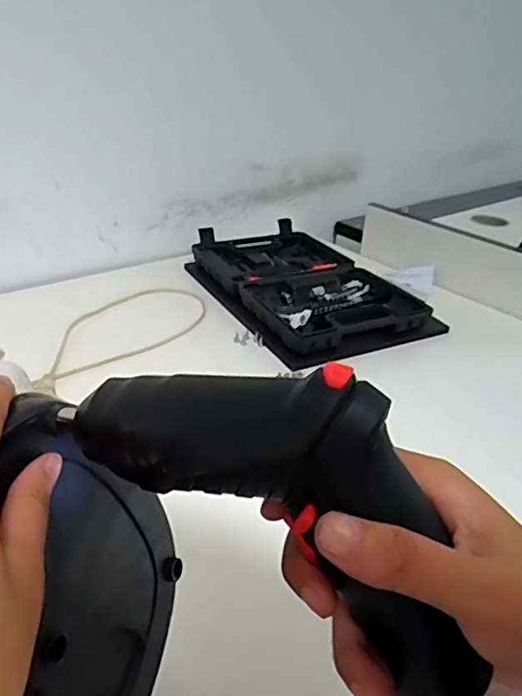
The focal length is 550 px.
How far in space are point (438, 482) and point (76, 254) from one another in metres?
0.727

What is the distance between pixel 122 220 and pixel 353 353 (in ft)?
1.389

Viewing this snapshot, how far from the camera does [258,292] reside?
721 millimetres

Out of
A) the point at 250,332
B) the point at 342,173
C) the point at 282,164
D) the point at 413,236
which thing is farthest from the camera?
the point at 342,173

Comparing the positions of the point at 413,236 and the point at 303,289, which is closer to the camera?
the point at 303,289

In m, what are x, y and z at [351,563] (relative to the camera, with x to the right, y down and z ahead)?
(0.028, 0.066, 0.168)

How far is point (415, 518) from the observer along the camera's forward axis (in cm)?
18.3

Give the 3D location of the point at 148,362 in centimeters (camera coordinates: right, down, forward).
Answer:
(-12.8, 1.6, 62.7)

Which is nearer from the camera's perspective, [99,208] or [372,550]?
[372,550]

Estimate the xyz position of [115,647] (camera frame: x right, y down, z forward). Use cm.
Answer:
(-7.0, 14.5, 26.7)

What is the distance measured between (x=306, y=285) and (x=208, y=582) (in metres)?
0.485

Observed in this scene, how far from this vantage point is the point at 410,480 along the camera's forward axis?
19.1 centimetres

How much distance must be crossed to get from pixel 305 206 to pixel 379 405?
1.031 metres

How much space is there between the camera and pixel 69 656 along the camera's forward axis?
23.5cm

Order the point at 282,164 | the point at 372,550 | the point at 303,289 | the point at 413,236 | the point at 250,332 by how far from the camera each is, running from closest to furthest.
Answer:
the point at 372,550
the point at 250,332
the point at 303,289
the point at 413,236
the point at 282,164

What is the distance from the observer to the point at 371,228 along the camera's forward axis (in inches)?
37.18

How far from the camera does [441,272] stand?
0.845 meters

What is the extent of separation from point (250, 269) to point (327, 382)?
65.6cm

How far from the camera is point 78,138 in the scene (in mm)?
777

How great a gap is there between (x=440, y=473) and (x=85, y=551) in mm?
159

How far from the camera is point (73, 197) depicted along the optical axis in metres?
0.788

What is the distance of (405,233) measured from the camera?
0.879 meters

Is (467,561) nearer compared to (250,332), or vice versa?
(467,561)
